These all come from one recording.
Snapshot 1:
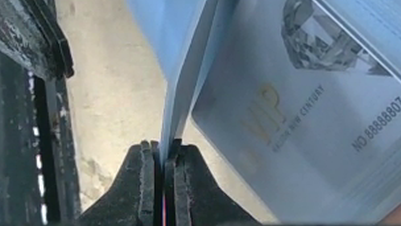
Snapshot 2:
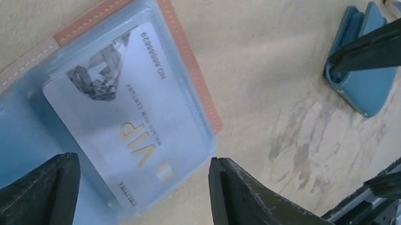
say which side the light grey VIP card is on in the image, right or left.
left

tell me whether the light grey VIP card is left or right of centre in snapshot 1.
right

